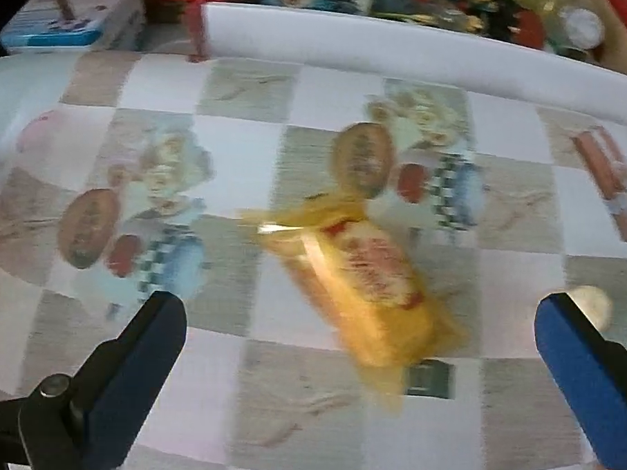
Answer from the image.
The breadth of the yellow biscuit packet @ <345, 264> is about 1.8 inches.
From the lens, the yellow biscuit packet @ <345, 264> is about 6.9 inches away.
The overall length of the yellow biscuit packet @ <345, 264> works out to 3.4 inches.
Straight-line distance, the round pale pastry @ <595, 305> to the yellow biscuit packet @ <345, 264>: 5.3 inches.
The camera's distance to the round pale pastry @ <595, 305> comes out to 7.5 inches.
